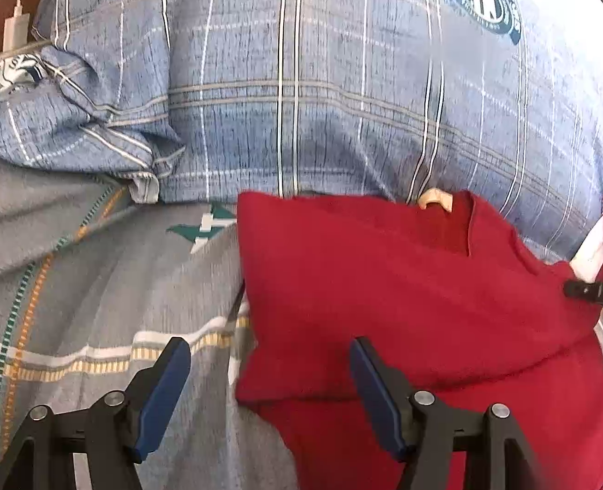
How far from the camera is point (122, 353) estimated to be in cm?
12.6

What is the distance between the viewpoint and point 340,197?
10.02 inches

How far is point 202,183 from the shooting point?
0.26 metres

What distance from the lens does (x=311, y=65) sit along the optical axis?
22.2 cm

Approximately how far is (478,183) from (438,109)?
9.9cm

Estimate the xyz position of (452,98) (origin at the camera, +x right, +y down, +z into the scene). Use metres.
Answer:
(0.164, -0.158, 0.244)

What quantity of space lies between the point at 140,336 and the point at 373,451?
12.9 centimetres

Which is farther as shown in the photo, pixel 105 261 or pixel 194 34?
pixel 194 34

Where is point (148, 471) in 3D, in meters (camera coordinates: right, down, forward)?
(-0.061, 0.094, 0.077)

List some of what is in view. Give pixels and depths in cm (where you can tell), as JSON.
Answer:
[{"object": "tan label", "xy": [436, 198], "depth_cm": 27.6}, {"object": "small red shirt", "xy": [399, 297]}, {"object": "blue plaid pillow", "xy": [307, 80], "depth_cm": 22.6}, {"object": "grey striped bedsheet", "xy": [53, 288], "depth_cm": 12.0}]

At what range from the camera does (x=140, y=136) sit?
0.20 metres

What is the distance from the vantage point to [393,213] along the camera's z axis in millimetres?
247

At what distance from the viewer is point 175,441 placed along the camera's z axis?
91 millimetres

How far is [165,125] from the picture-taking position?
0.21 metres

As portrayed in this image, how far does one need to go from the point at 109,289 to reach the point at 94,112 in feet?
0.49

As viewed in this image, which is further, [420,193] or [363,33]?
[420,193]

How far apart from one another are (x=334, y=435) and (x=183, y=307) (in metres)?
0.10

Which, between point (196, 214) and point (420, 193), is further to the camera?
point (420, 193)
